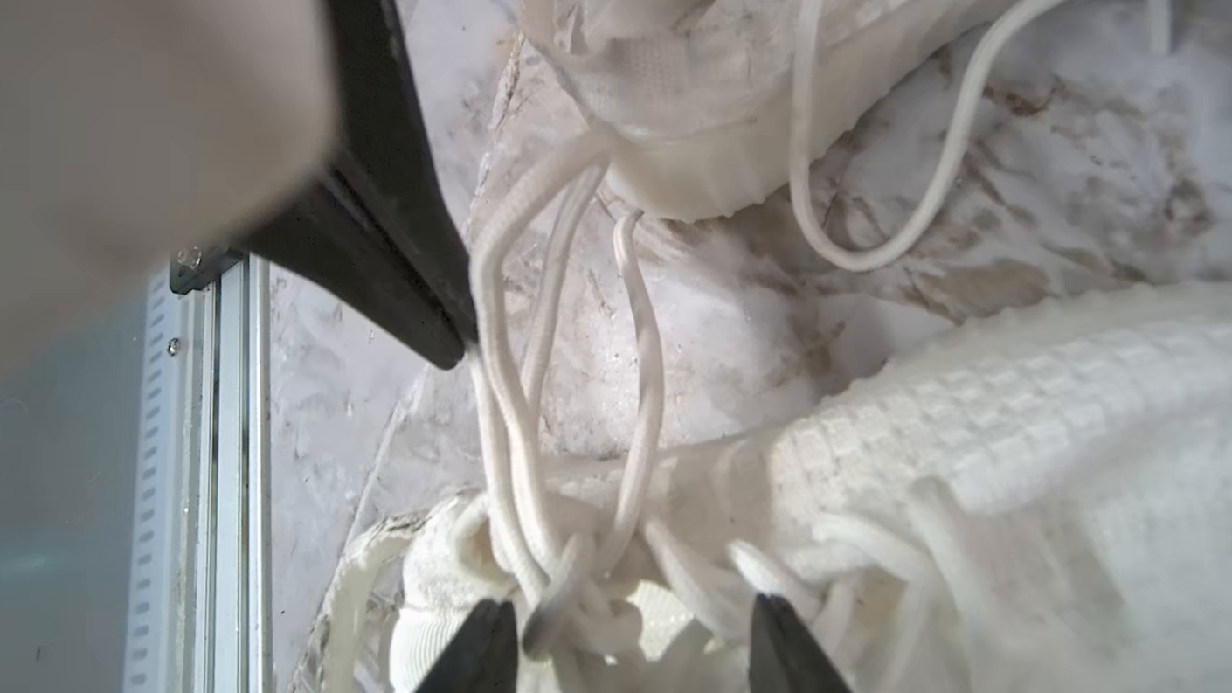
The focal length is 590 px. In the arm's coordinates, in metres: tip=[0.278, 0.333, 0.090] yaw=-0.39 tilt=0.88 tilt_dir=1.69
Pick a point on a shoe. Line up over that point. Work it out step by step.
Shoe: pixel (1119, 541)
Spot straight below the gripper: (773, 567)
Error right in the picture ≈ 0.069 m
Error up in the picture ≈ 0.013 m
Picture right, in the arm's axes = (cos(yaw), sin(yaw)) = (cos(-0.39), sin(-0.39)) = (0.925, -0.380)
Picture up, in the arm's axes = (-sin(yaw), cos(yaw)) = (0.380, 0.925)
Move = error right × picture right + error up × picture up = 0.069 × (0.925, -0.380) + 0.013 × (0.380, 0.925) = (0.069, -0.014) m
New position = tip + move = (0.278, 0.333) + (0.069, -0.014) = (0.347, 0.319) m
Distance to move = √(0.069² + (-0.014)²) = 0.070 m
Lined up already (within 0.02 m)? 0.070 ≥ 0.02, so no
